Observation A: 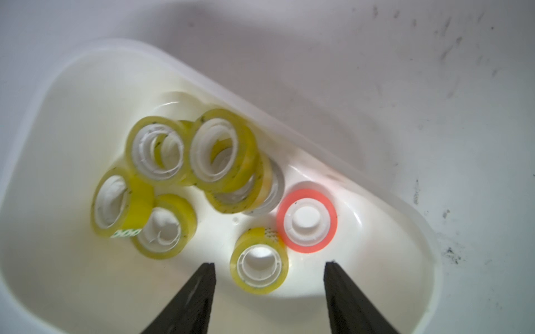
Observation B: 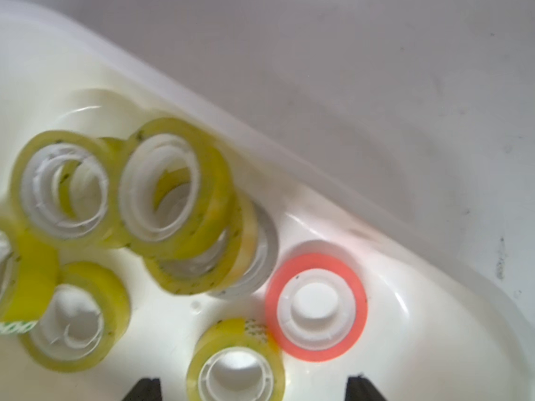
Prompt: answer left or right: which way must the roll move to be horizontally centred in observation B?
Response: right

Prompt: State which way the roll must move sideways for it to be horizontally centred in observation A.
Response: right

